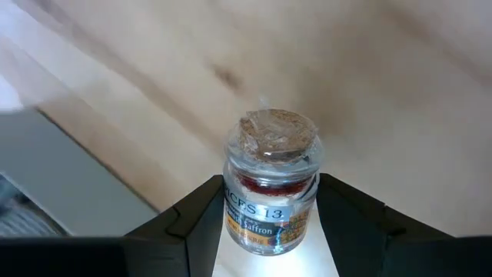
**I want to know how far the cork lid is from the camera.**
9.4 cm

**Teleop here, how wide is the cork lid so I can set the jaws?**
2.8 cm

